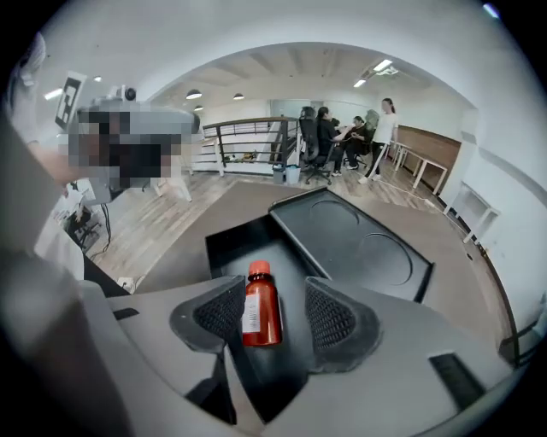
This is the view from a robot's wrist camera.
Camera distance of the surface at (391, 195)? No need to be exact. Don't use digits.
six feet
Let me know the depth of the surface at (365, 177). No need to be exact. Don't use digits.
eight feet
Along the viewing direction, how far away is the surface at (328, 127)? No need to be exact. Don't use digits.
five feet
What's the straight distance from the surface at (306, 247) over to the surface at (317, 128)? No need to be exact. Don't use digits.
seven feet
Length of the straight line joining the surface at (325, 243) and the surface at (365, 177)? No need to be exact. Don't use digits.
ten feet
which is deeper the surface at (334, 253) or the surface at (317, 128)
the surface at (317, 128)
